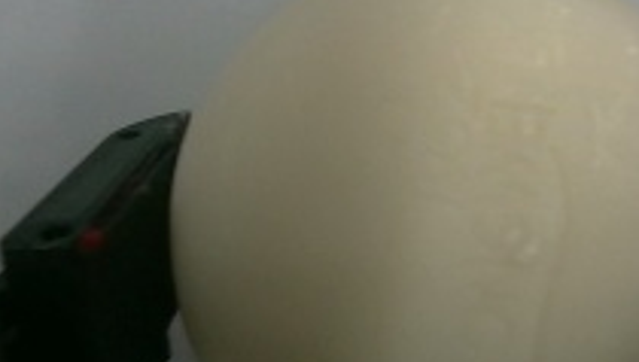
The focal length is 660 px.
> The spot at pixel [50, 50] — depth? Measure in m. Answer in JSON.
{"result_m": 0.111}
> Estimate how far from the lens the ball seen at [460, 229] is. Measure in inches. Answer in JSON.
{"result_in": 2.6}
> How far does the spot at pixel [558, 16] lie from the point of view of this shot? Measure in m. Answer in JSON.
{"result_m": 0.068}
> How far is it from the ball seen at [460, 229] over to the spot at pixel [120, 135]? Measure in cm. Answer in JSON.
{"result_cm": 5.0}
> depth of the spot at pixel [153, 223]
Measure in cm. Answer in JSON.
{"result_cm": 8.1}
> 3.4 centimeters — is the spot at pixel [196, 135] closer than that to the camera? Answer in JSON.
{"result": false}
